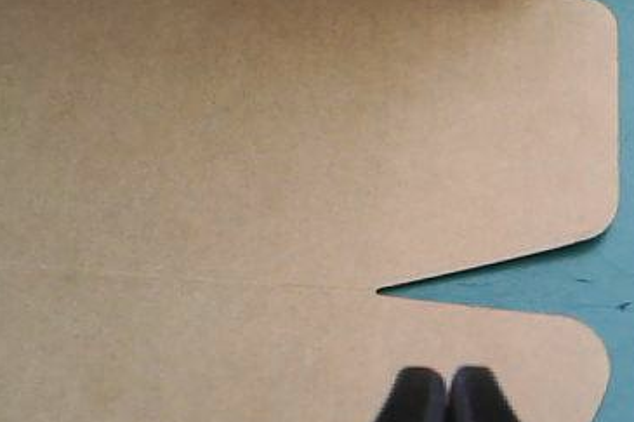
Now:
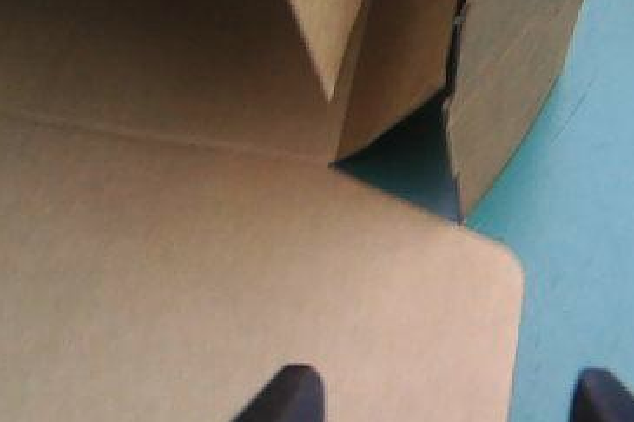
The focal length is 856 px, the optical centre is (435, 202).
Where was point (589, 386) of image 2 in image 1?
on the gripper
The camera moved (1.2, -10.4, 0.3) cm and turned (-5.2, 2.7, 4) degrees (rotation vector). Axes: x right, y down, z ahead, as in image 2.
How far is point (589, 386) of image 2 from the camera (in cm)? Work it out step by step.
In image 1: it moves with the camera, so can't triangulate
Depth by eye ≈ 11.3 cm
